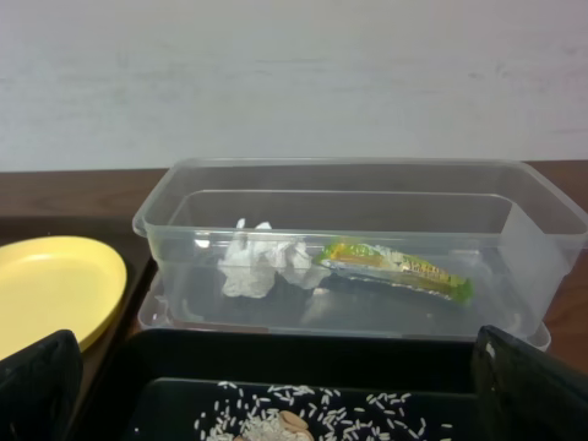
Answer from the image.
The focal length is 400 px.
Checking: how far is the surface at (18, 180) from the surface at (76, 348)?
A: 31.0 cm
B: 119.1 cm
C: 60.8 cm
D: 233.3 cm

C

The surface at (76, 348) further away than the surface at (462, 165)?
A: No
B: Yes

A

If I drew a straight line from the surface at (462, 165) to the surface at (20, 333), how long would it be?
A: 40.5 cm
B: 82.5 cm

A

I'd like the distance from the camera to the surface at (179, 342).
A: 55.3 cm
B: 113.4 cm
C: 232.3 cm
D: 27.0 cm

D

When you look at this picture and think about how far things are from the camera, which would you say is nearer, the surface at (20, 333) or the surface at (18, 180)?
A: the surface at (20, 333)
B: the surface at (18, 180)

A

So is the surface at (348, 109) further from the camera than 28 cm, would you say?
A: Yes
B: No

A

